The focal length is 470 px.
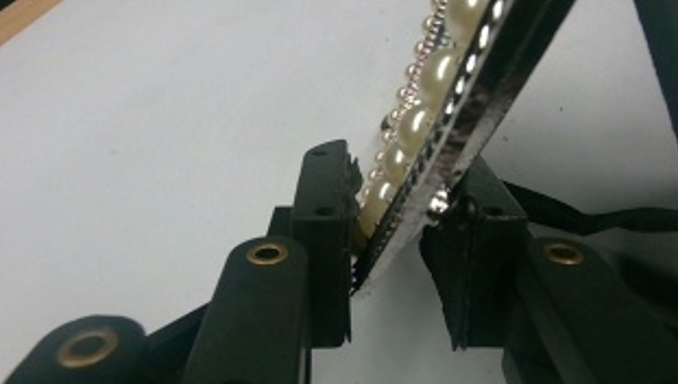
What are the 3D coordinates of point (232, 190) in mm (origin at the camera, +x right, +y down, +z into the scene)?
(-42, 0, 191)

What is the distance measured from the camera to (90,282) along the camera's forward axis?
0.583ft

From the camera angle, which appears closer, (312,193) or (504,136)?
(312,193)

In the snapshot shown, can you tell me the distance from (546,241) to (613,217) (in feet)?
0.278

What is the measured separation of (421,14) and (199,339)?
0.698 ft

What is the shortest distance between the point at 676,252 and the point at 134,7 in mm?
308

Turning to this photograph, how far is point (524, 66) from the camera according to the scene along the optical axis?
6.1 centimetres

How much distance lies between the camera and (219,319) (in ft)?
0.211

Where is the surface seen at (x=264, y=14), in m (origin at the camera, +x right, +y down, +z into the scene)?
(-0.040, -0.098, 0.264)

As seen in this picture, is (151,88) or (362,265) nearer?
(362,265)

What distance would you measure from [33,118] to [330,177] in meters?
0.218

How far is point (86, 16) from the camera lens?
30.4 cm

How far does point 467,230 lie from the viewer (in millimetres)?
84

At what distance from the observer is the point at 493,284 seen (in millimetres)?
84

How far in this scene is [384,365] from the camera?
13.7 centimetres

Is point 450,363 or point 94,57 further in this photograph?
point 94,57

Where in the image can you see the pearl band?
(454, 38)

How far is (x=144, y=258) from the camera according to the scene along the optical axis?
179 mm
